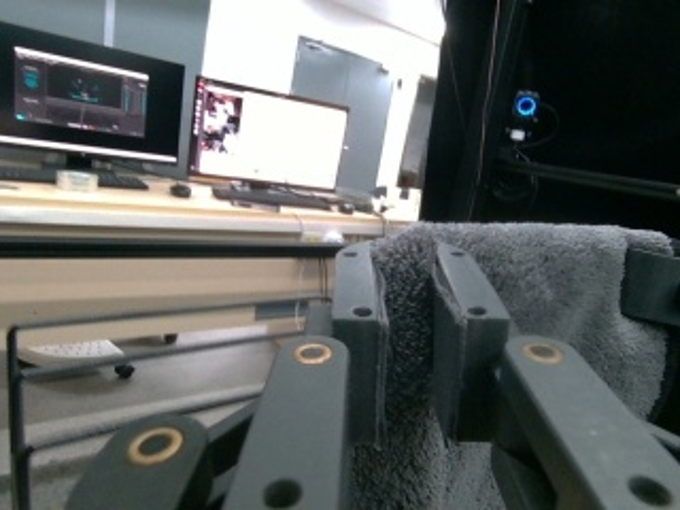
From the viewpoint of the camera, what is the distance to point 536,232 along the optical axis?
0.151 m

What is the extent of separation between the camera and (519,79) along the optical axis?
1.474 metres

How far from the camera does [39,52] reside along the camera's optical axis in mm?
1391

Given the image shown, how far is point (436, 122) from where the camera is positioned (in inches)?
55.42

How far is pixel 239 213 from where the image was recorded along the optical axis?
1.461 m

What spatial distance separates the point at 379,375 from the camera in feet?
0.260

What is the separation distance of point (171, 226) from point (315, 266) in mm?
555

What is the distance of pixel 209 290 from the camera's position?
1500 mm

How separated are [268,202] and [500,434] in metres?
1.630

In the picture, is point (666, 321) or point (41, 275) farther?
point (41, 275)

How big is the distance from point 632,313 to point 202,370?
1.903 m

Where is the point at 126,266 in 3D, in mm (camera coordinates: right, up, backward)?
(-618, -34, -1349)

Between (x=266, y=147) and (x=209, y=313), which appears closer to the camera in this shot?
(x=209, y=313)

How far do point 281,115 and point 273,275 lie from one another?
62.5cm

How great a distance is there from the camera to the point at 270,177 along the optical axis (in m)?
1.829

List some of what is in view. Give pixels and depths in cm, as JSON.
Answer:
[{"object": "fabric", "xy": [549, 309], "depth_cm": 15.0}, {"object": "wooden desk", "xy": [113, 209], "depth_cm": 123.8}]

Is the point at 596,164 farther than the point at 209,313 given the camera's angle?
No

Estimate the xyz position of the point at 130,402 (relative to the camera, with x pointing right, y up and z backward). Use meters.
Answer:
(-0.725, -0.512, -1.610)
